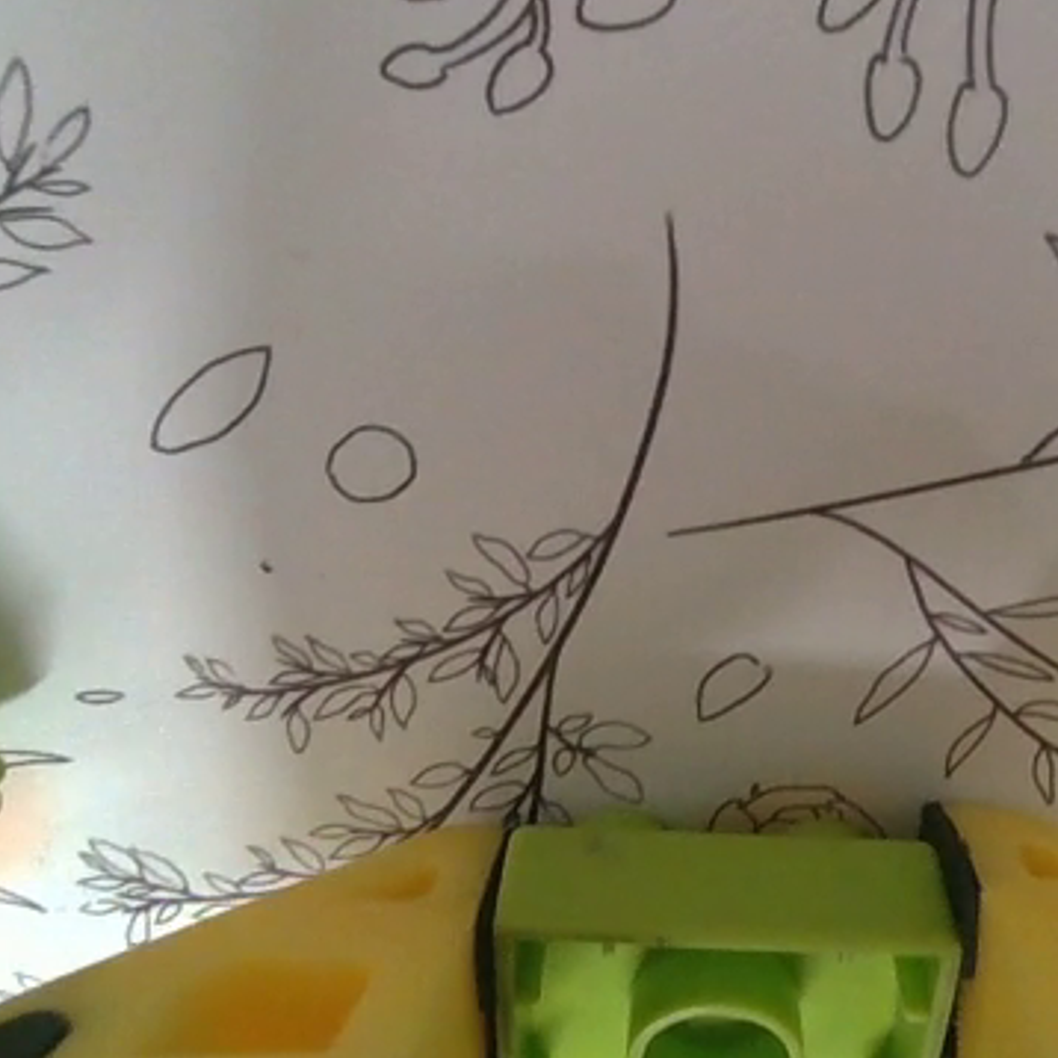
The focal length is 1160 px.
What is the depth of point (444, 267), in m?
0.072
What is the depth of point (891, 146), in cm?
6.9
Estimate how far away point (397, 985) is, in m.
0.067
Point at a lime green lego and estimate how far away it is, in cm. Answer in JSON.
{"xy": [701, 985], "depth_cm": 8.1}
